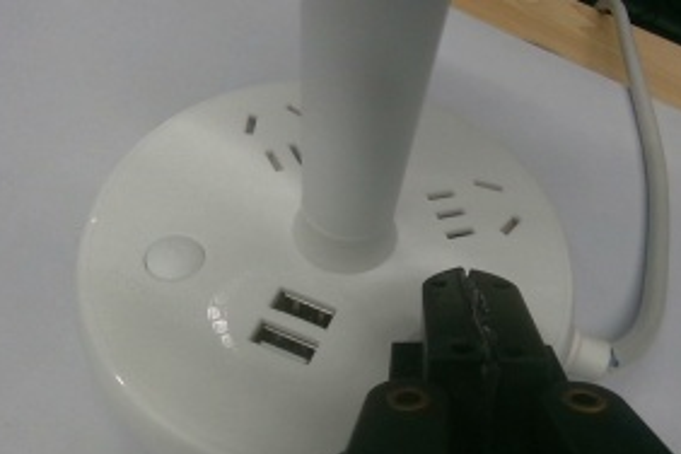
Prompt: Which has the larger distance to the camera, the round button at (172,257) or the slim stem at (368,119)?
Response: round button

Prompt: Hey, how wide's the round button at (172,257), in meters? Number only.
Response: 0.012

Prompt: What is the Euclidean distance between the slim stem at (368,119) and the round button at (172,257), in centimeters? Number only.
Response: 6.1

